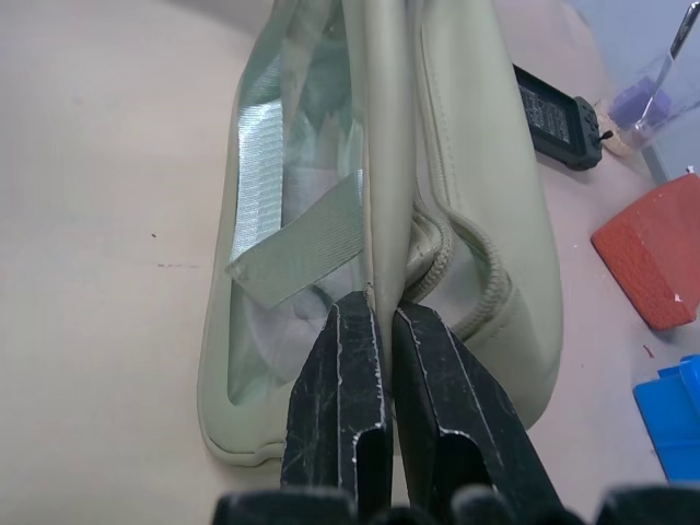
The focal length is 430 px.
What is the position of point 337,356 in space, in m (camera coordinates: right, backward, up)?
(-0.001, -0.071, -0.015)

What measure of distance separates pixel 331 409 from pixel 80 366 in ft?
0.550

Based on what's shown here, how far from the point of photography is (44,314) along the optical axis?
186 millimetres

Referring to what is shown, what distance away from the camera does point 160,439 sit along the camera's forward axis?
188 millimetres

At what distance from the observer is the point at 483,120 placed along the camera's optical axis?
125 mm

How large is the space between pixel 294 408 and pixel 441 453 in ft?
0.074

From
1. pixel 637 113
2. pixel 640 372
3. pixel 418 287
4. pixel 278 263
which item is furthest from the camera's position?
pixel 637 113

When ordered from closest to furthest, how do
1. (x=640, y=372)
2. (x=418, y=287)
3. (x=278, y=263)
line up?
1. (x=418, y=287)
2. (x=278, y=263)
3. (x=640, y=372)

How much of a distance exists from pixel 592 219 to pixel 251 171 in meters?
0.416

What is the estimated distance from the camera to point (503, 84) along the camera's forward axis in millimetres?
130

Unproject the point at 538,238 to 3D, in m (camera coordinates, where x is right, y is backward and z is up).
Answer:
(0.052, -0.115, 0.007)

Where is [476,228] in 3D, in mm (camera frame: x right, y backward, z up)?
(32, -106, 9)

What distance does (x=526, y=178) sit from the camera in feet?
0.397

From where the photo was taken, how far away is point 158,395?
195 millimetres

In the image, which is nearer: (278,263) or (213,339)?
(278,263)

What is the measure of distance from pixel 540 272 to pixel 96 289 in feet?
0.622

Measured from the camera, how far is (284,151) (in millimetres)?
195

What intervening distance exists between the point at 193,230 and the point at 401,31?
0.555ft

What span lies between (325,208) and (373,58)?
0.038 meters

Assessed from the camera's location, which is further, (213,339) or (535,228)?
(213,339)

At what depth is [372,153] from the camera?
0.097 m

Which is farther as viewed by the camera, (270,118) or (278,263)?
(270,118)

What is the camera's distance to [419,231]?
0.100 metres
